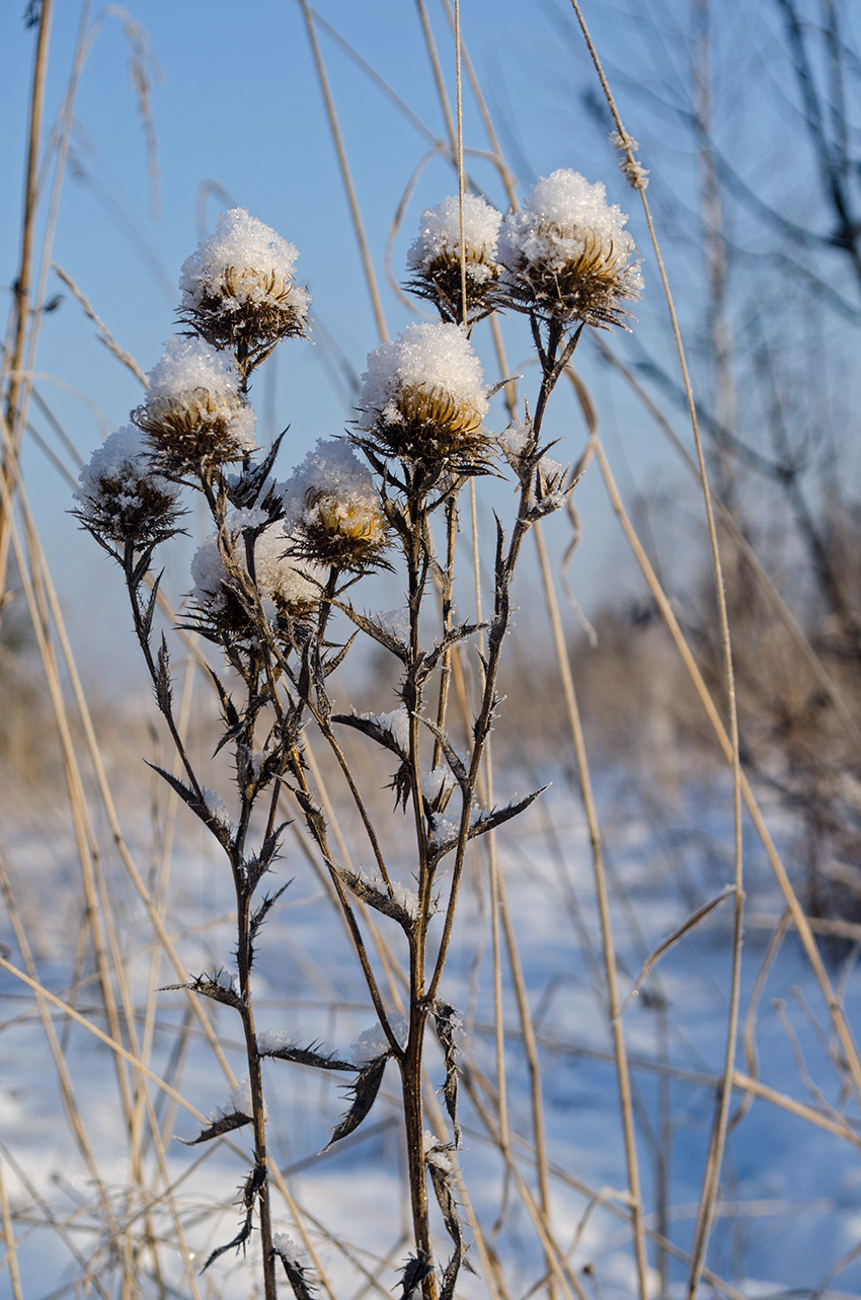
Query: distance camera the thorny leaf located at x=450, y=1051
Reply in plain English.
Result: 244 mm.
